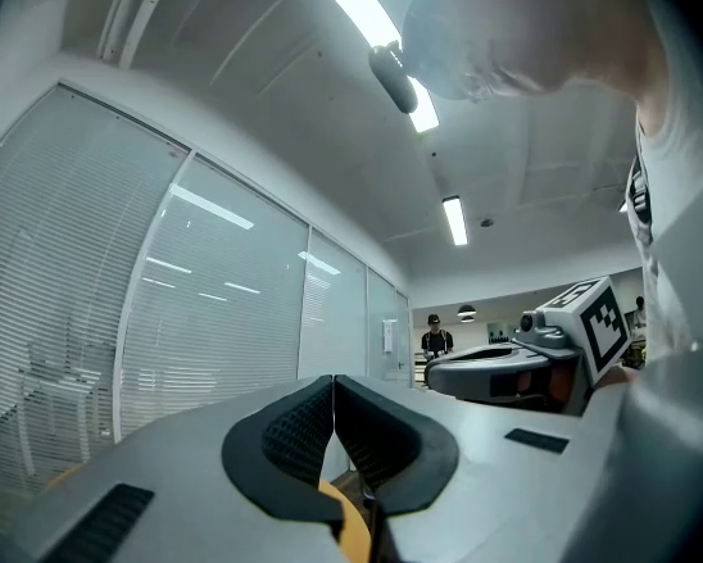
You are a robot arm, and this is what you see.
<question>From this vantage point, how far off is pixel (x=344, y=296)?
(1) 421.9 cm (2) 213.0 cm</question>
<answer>2</answer>
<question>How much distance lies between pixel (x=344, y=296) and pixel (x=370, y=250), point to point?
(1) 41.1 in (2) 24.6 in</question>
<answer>1</answer>
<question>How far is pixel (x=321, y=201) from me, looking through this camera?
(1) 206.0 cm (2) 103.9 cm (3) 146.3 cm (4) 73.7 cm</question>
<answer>1</answer>
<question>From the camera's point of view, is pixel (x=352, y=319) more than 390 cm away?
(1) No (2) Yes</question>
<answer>1</answer>
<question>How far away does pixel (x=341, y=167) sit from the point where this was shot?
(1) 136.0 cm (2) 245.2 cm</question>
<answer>2</answer>
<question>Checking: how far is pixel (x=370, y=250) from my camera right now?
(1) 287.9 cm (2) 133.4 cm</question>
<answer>1</answer>
